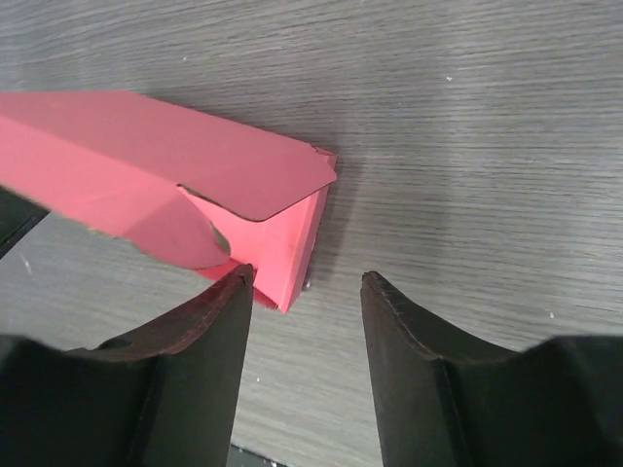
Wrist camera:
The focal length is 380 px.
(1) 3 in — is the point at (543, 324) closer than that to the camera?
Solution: no
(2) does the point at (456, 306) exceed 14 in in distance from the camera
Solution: no
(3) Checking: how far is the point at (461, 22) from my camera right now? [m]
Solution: 0.155 m
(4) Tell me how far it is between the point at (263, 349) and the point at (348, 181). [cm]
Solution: 11.7 cm
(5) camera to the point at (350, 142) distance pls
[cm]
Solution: 18.5 cm
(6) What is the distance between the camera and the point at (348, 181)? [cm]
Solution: 19.0 cm
